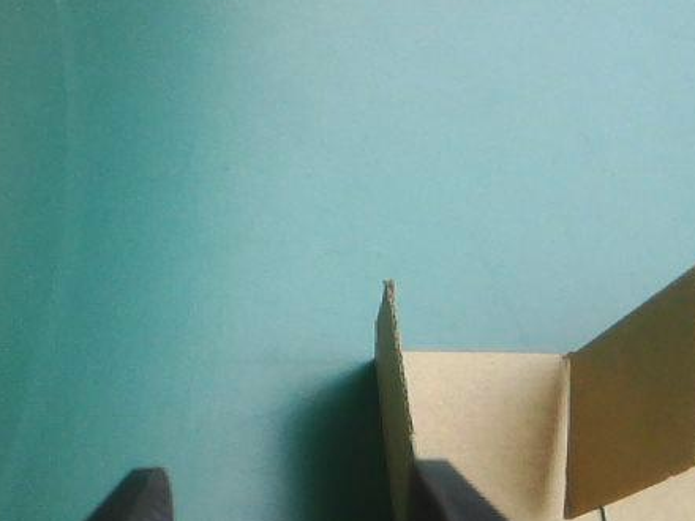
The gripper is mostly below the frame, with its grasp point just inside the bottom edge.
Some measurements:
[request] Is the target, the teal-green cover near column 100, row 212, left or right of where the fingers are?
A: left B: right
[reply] A: left
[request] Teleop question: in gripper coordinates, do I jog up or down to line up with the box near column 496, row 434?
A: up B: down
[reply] B: down
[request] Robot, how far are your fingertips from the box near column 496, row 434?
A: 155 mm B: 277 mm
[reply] B: 277 mm
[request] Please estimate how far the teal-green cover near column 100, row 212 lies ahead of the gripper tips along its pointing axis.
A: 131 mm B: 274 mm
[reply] B: 274 mm
